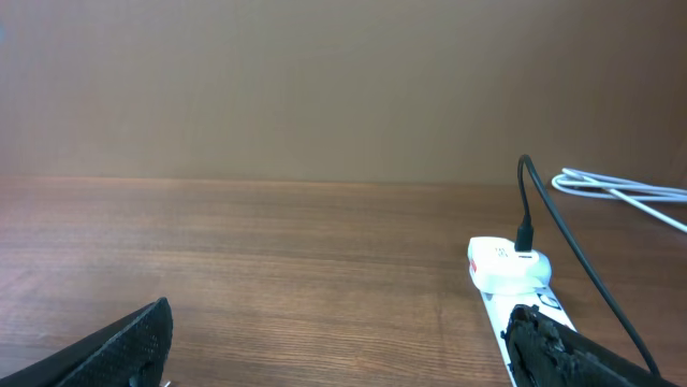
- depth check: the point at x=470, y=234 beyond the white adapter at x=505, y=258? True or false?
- True
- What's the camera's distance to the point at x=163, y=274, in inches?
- 16.1 inches
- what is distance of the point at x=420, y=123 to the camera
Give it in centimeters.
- 59.6 centimeters
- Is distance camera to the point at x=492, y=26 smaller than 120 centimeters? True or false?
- True
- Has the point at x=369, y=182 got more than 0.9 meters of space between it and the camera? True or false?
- False
